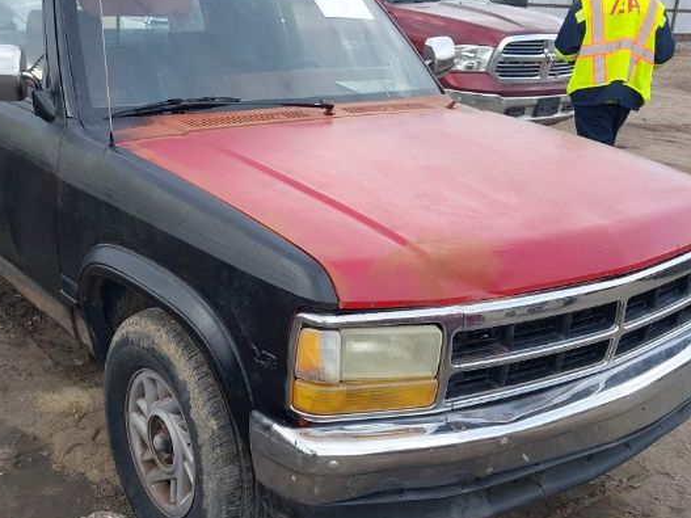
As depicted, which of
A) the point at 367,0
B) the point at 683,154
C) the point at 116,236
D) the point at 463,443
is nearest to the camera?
the point at 463,443

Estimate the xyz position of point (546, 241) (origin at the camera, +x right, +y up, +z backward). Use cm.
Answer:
(52, 4, -216)

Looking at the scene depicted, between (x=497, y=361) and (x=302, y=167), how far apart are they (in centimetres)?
85

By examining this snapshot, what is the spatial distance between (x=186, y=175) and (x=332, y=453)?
950 millimetres

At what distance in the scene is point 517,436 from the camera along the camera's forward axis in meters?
2.10

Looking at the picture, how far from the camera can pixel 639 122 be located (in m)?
12.2

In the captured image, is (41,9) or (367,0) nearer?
(41,9)

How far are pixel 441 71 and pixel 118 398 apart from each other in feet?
7.73

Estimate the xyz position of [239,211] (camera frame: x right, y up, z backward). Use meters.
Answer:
(-0.28, 0.13, -2.16)

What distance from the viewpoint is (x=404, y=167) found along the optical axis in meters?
2.59

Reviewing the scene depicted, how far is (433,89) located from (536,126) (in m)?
0.49

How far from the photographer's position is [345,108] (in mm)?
3248

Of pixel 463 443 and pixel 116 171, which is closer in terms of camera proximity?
pixel 463 443

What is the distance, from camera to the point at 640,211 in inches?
96.8

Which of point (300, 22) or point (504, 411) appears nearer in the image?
point (504, 411)

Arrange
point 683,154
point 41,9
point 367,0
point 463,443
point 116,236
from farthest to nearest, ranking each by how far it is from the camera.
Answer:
point 683,154
point 367,0
point 41,9
point 116,236
point 463,443

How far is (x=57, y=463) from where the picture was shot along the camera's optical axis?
3.12 metres

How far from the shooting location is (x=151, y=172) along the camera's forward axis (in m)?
2.44

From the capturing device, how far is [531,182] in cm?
256

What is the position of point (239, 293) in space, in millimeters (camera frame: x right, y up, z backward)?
(-274, -88, -2081)

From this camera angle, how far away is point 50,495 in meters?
2.93

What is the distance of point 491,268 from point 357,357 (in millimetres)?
407

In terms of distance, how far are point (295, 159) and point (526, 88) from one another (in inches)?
241
